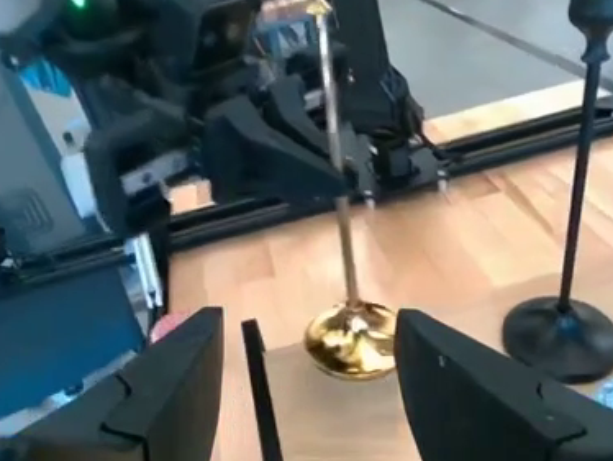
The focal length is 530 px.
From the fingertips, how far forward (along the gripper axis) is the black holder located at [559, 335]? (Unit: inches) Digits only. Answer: 7.5
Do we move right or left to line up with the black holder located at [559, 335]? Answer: right
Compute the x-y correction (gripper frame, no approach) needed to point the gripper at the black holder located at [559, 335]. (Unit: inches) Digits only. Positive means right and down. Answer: 6.8, 4.5
